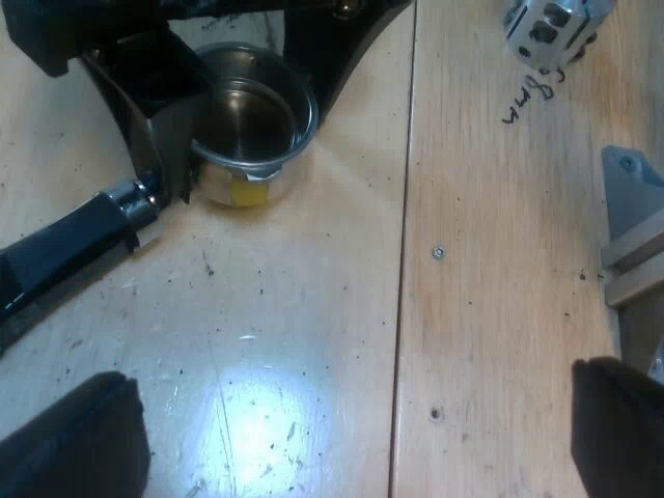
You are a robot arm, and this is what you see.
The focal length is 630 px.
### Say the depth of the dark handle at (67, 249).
22 centimeters.

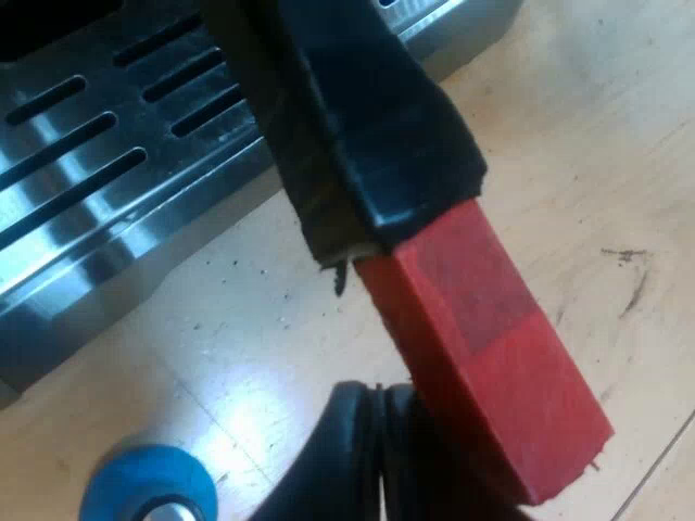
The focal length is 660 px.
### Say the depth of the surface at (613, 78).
42 centimeters.

